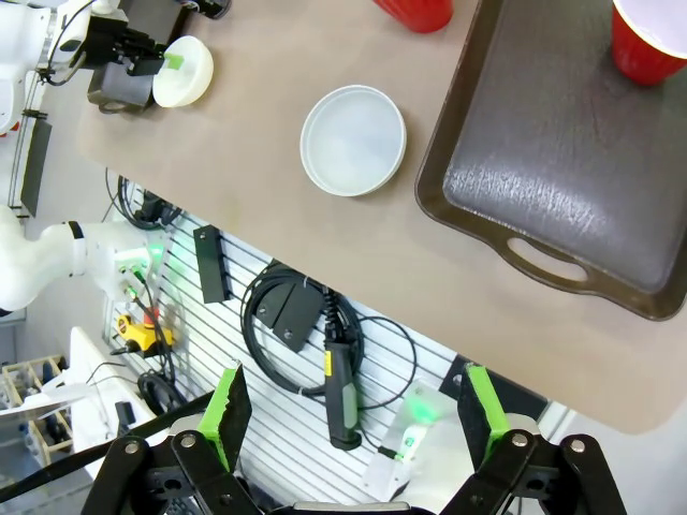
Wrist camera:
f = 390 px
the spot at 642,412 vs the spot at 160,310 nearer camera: spot at 642,412
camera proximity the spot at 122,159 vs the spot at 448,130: spot at 448,130
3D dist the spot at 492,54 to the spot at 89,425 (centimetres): 132.6
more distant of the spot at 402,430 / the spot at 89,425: spot at 89,425
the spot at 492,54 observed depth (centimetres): 33.8
